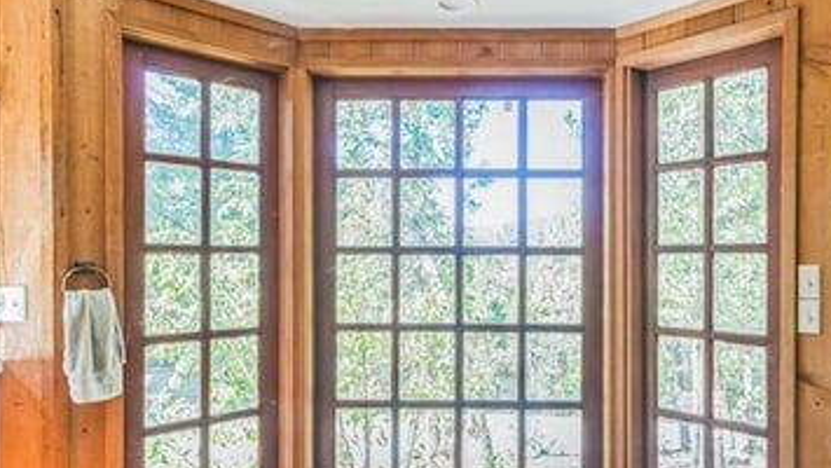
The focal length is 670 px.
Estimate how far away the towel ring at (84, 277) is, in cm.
213.7
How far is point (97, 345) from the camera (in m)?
2.08
